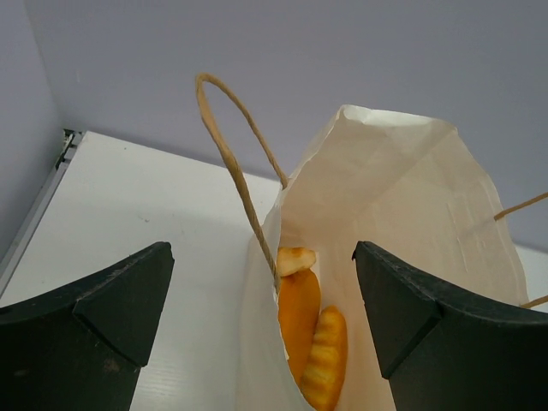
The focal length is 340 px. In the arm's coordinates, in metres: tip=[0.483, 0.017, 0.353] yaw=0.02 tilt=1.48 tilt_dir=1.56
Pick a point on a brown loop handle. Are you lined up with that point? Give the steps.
Brown loop handle: pixel (204, 77)
Going straight down, the gripper lands at: (185, 363)
Gap right in the picture ≈ -0.040 m (as if seen from straight overhead; perspective puts the point's pixel right of the landing spot)
Gap up in the picture ≈ 0.317 m
Picture right, in the arm's axes = (cos(yaw), sin(yaw)) = (cos(0.02), sin(0.02)) = (1.000, 0.020)
Picture up, in the arm's axes = (-sin(yaw), cos(yaw)) = (-0.020, 1.000)
Move = gap right · picture right + gap up · picture up = -0.040 · (1.000, 0.020) + 0.317 · (-0.020, 1.000) = (-0.046, 0.316) m
Target = tip + move = (0.483, 0.017) + (-0.046, 0.316) = (0.437, 0.333) m
Length of the move = √((-0.046)² + 0.316²) = 0.319 m
Lined up (within 0.02 m)? 0.319 ≥ 0.02, so no
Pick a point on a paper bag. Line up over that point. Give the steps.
Paper bag: pixel (389, 179)
Going straight down, the gripper lands at: (185, 363)
Gap right in the picture ≈ 0.170 m
Gap up in the picture ≈ 0.158 m
Picture right, in the arm's axes = (cos(yaw), sin(yaw)) = (cos(0.02), sin(0.02)) = (1.000, 0.020)
Picture up, in the arm's axes = (-sin(yaw), cos(yaw)) = (-0.020, 1.000)
Move = gap right · picture right + gap up · picture up = 0.170 · (1.000, 0.020) + 0.158 · (-0.020, 1.000) = (0.167, 0.161) m
Target = tip + move = (0.483, 0.017) + (0.167, 0.161) = (0.650, 0.178) m
Length of the move = √(0.167² + 0.161²) = 0.232 m
Lined up already (within 0.02 m)? 0.232 ≥ 0.02, so no
